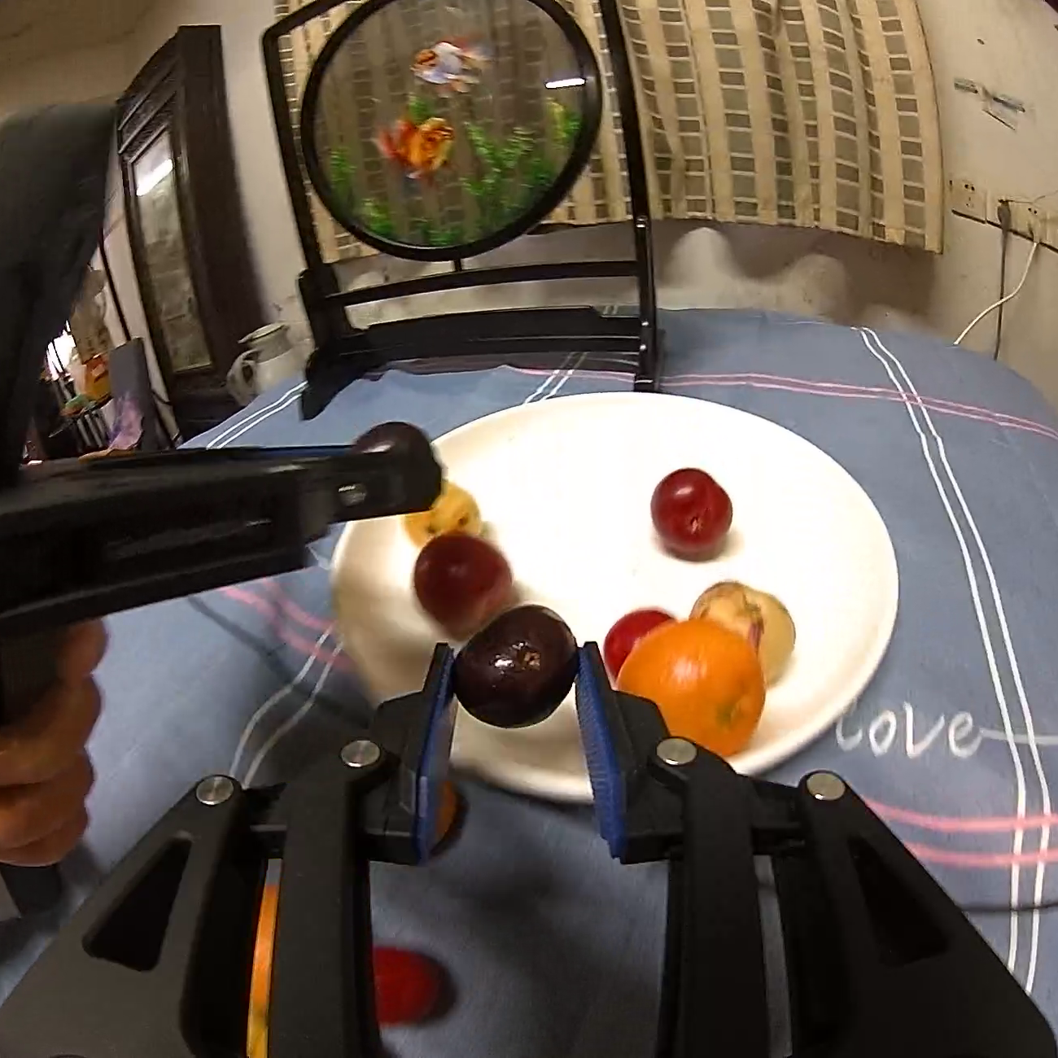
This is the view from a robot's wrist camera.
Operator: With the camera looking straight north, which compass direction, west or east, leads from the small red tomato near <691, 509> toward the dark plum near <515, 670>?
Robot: west
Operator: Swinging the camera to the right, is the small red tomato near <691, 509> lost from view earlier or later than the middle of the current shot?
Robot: later
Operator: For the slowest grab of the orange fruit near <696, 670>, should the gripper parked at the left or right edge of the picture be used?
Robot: left
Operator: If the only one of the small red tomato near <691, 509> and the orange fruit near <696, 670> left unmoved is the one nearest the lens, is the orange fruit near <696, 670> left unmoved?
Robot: yes
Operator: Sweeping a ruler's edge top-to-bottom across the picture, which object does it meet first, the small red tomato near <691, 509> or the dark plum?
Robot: the small red tomato
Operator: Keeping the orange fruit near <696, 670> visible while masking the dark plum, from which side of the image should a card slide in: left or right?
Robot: left
